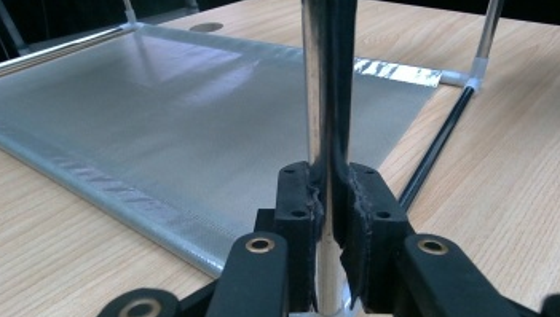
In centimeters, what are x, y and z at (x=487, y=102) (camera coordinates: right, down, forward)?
(17.1, -4.6, 28.0)

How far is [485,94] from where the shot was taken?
0.29 meters

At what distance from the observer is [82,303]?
164mm

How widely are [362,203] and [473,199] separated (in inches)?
5.66

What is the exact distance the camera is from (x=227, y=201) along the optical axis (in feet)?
0.70

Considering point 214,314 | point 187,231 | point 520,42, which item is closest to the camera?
point 214,314

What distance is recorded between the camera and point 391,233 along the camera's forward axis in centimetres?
7.5

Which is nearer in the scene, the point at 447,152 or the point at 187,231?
the point at 187,231

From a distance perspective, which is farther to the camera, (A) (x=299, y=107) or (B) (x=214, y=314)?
(A) (x=299, y=107)

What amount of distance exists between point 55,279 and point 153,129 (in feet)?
0.47

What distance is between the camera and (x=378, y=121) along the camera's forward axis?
270mm

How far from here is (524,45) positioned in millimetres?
370

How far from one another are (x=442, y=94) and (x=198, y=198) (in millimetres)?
223

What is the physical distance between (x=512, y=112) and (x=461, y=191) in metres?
0.12

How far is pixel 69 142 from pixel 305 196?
0.27 meters

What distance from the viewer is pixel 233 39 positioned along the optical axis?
0.46m

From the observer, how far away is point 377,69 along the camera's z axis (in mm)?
350

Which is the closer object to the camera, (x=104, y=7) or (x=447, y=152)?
(x=447, y=152)

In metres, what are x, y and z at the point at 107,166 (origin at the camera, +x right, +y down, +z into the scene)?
(-0.124, 0.006, 0.254)

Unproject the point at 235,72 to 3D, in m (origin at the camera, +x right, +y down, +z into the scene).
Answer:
(-0.048, -0.093, 0.382)

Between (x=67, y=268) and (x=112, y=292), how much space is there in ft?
0.11

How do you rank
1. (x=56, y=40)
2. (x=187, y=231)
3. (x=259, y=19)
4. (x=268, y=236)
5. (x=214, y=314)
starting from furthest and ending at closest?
(x=56, y=40) > (x=259, y=19) > (x=187, y=231) > (x=268, y=236) > (x=214, y=314)

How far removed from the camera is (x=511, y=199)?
7.54 inches
